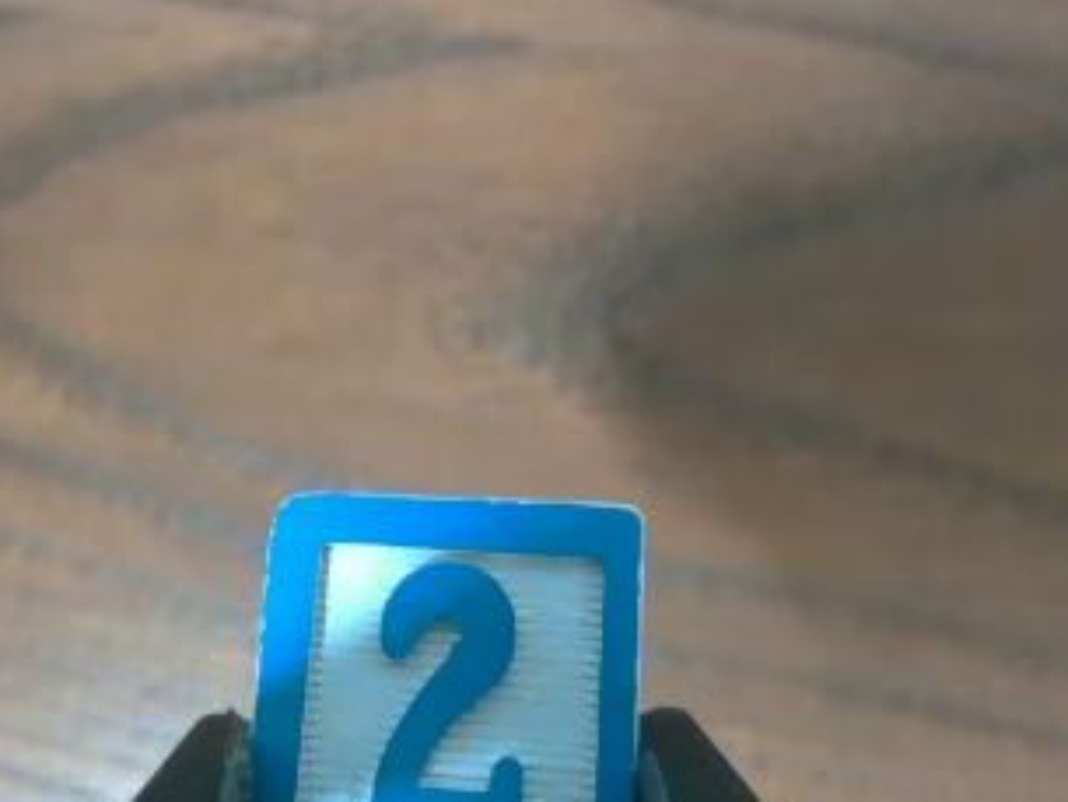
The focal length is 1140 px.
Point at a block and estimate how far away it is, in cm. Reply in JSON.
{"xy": [453, 604], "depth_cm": 8.7}
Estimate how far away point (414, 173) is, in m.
0.182
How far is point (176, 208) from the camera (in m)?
0.191
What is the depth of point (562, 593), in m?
0.086
